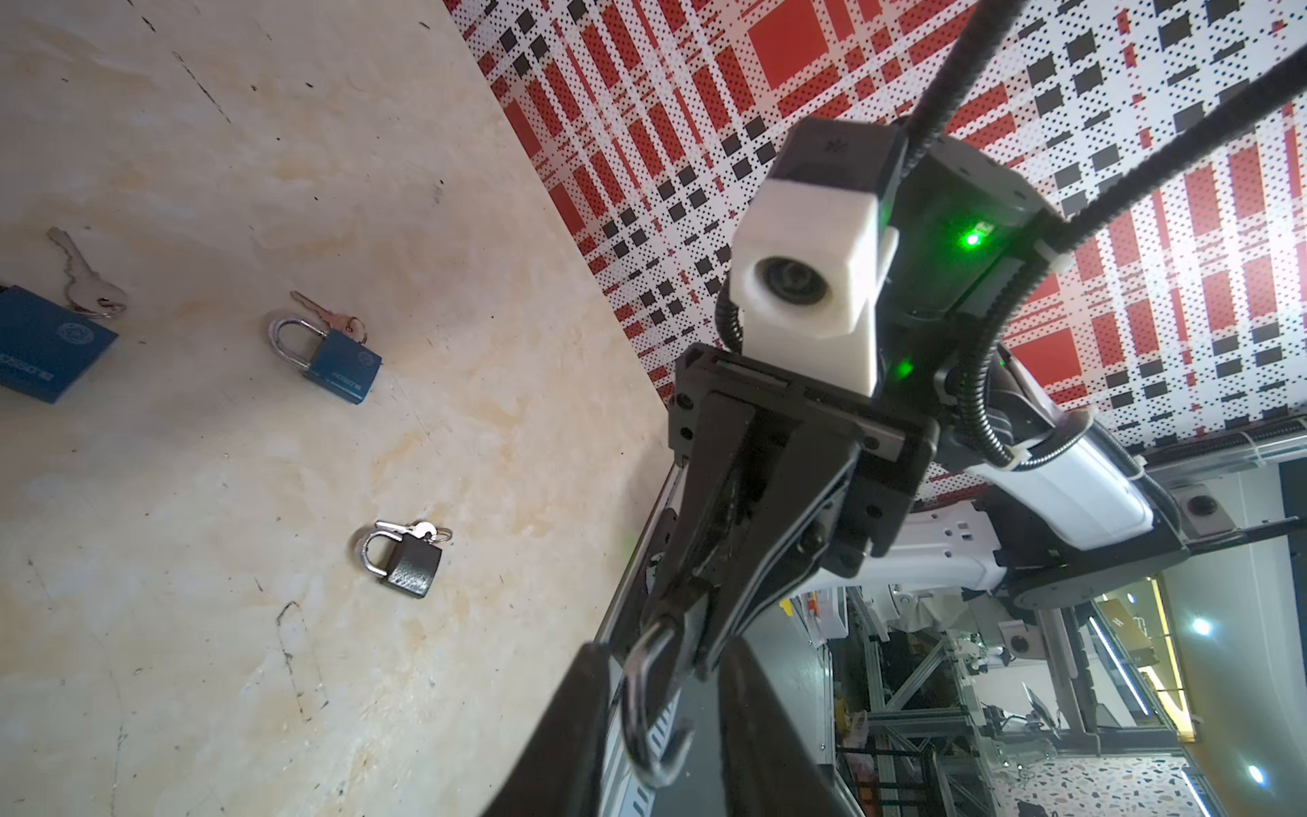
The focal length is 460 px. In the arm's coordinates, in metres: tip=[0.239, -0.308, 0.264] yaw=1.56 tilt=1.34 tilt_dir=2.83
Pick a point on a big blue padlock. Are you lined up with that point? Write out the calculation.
Big blue padlock: at (342, 367)
Spot straight below the gripper: (212, 770)
Gap right in the image ~ -0.042 m, after correcting for the viewing angle (in raw pixels, the point is right of the landing spot)
Gap up in the image ~ 0.194 m
Image right, in the arm's axes = (cos(yaw), sin(yaw)) = (cos(1.56), sin(1.56)) = (0.011, 1.000)
Image up, in the arm's axes = (-sin(yaw), cos(yaw)) = (-1.000, 0.011)
Move = gap right * image right + gap up * image up = -0.042 * (0.011, 1.000) + 0.194 * (-1.000, 0.011) = (-0.194, -0.040) m
New position = tip + move = (0.239, -0.308) + (-0.194, -0.040) = (0.045, -0.348) m
Distance to move = sqrt((-0.194)**2 + (-0.040)**2) = 0.198 m
Lined up (within 0.02 m)? 0.198 >= 0.02, so no
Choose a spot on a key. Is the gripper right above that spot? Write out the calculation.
Key: at (347, 325)
Spot straight below the gripper: (212, 770)
Gap right in the image ~ -0.051 m, after correcting for the viewing angle (in raw pixels, the point is right of the landing spot)
Gap up in the image ~ 0.231 m
Image right, in the arm's axes = (cos(yaw), sin(yaw)) = (cos(1.56), sin(1.56)) = (0.011, 1.000)
Image up, in the arm's axes = (-sin(yaw), cos(yaw)) = (-1.000, 0.011)
Move = gap right * image right + gap up * image up = -0.051 * (0.011, 1.000) + 0.231 * (-1.000, 0.011) = (-0.232, -0.048) m
New position = tip + move = (0.239, -0.308) + (-0.232, -0.048) = (0.007, -0.356) m
Distance to move = sqrt((-0.232)**2 + (-0.048)**2) = 0.237 m
Lined up (within 0.02 m)? 0.237 >= 0.02, so no
